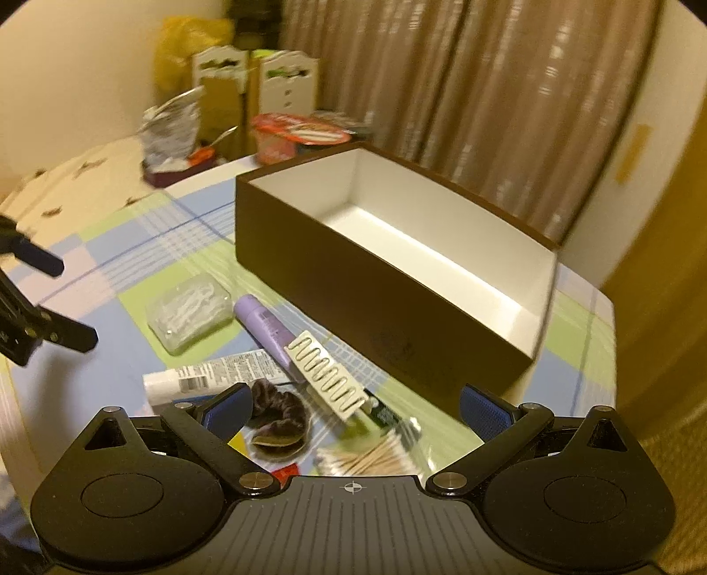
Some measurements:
Question: Estimate the distance from the camera to the box at (447, 322).
Options: 140 mm | 253 mm
Answer: 253 mm

Question: Looking at the picture, what's the actual width of the white comb-like strip at (327, 376)?
Options: 137 mm | 29 mm | 13 mm | 63 mm
Answer: 29 mm

